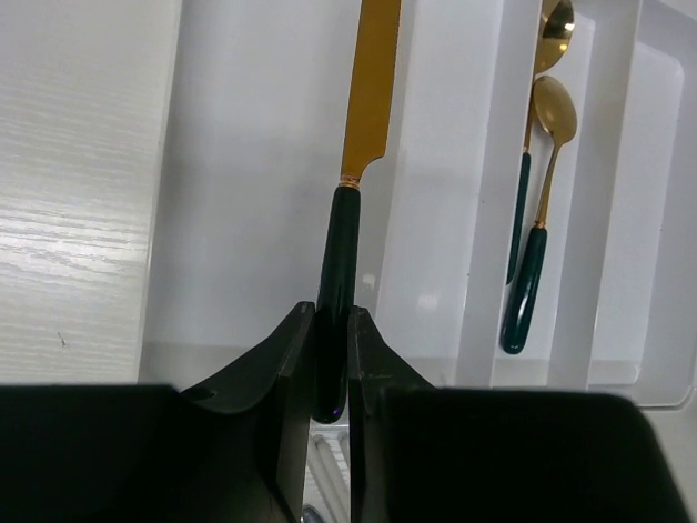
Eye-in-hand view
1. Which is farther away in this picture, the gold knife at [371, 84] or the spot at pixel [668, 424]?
the spot at pixel [668, 424]
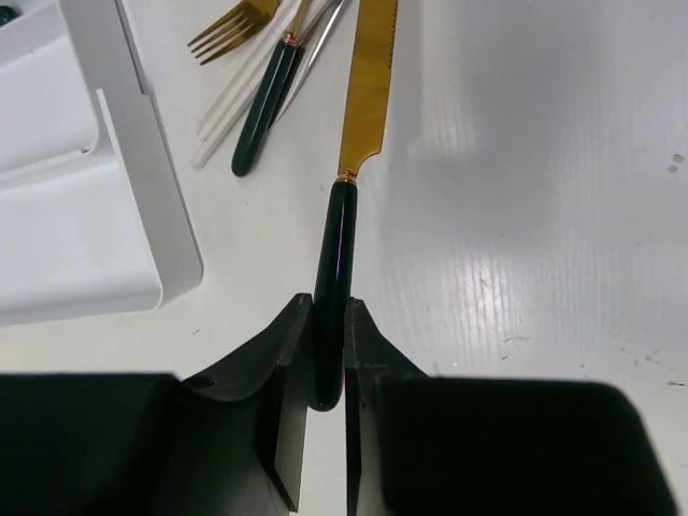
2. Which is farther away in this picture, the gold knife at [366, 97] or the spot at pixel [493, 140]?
the spot at pixel [493, 140]
